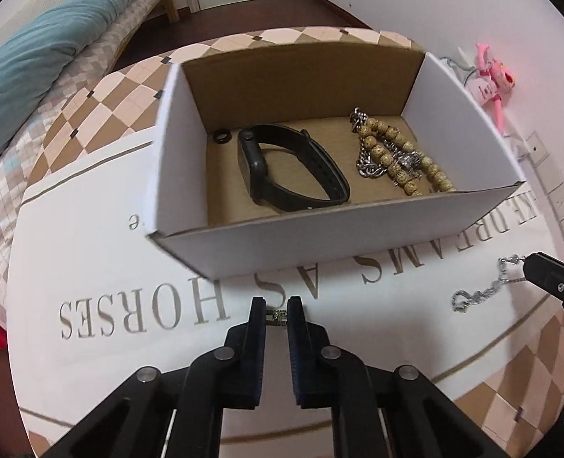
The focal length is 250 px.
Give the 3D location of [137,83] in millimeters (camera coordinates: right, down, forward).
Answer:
(-173, -180, 233)

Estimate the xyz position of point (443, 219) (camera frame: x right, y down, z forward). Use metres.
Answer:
(0.084, -0.006, 0.113)

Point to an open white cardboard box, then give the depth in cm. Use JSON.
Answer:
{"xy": [174, 156], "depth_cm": 10.7}

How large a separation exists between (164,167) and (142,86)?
22.8cm

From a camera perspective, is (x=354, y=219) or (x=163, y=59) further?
(x=163, y=59)

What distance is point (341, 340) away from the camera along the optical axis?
0.128 meters

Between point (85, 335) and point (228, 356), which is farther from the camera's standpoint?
point (85, 335)

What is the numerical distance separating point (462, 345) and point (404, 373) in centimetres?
9.9

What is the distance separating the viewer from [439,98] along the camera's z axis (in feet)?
0.450

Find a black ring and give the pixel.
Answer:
(220, 138)

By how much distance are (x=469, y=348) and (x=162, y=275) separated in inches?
8.17

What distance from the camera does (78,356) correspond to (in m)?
0.120

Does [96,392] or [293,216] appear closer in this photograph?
[293,216]

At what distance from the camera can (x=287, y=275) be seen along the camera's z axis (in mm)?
144

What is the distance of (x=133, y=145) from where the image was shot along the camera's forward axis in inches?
7.48

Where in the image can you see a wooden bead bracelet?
(396, 152)

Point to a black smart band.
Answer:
(289,166)

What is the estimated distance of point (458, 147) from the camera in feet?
0.442

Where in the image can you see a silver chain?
(374, 168)

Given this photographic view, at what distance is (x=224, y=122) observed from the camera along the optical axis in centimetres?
17.7

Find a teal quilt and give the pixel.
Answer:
(26,74)

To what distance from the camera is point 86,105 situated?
22.9 centimetres

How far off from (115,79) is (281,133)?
282mm
